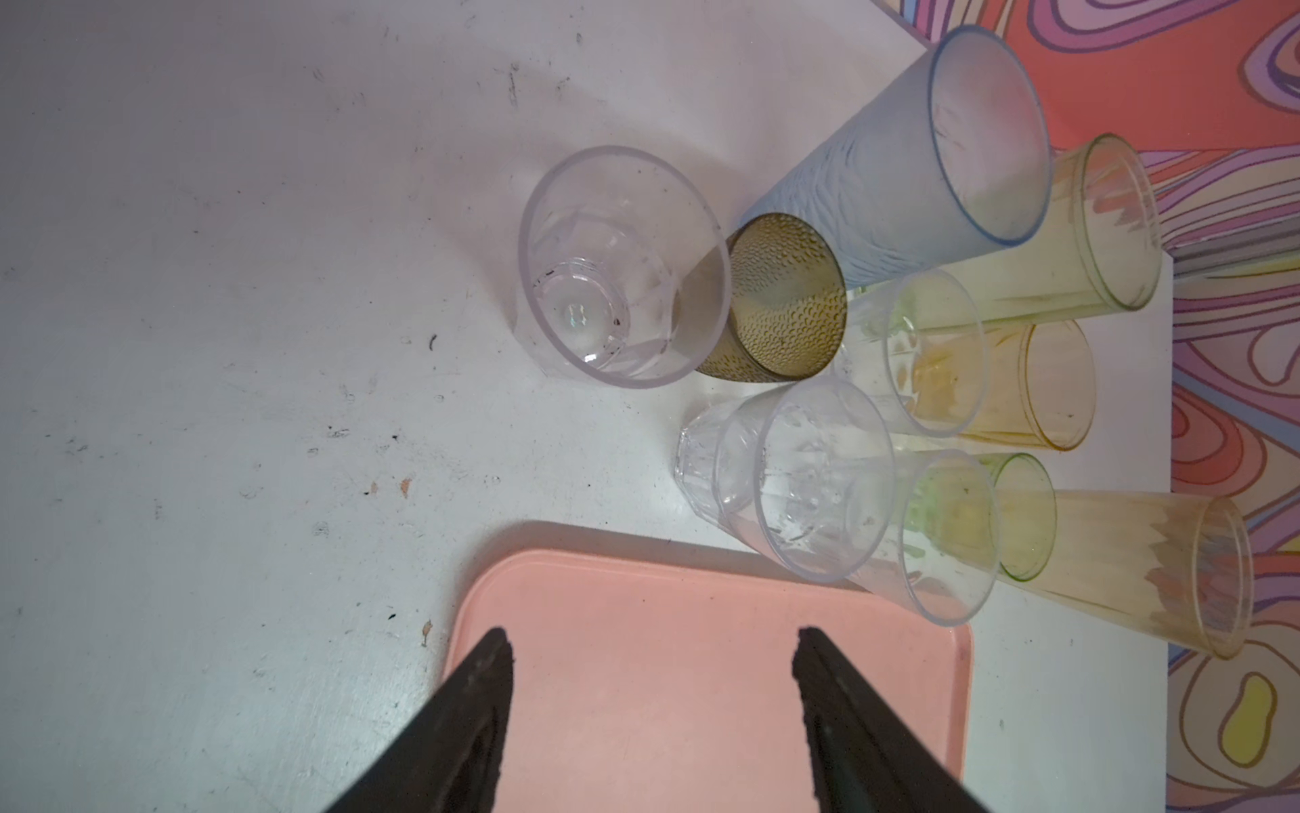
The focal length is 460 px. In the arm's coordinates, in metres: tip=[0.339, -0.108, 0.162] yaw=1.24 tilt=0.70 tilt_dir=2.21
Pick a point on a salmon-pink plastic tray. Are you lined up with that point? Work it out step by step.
Salmon-pink plastic tray: at (657, 709)
Going straight down, the gripper lands at: (519, 535)
Error right in the picture ~ 0.076 m
Error up in the picture ~ -0.095 m
Picture right, in the arm's axes = (cos(yaw), sin(yaw)) = (cos(1.24), sin(1.24)) = (0.325, 0.946)
Picture up, in the arm's axes = (-sin(yaw), cos(yaw)) = (-0.946, 0.325)
Move = error right * picture right + error up * picture up = 0.076 * (0.325, 0.946) + (-0.095) * (-0.946, 0.325) = (0.115, 0.041) m
Target = tip + move = (0.339, -0.108) + (0.115, 0.041) = (0.454, -0.067) m
Length of the move = sqrt(0.115**2 + 0.041**2) = 0.122 m
Lined up (within 0.02 m)? 0.122 >= 0.02, so no
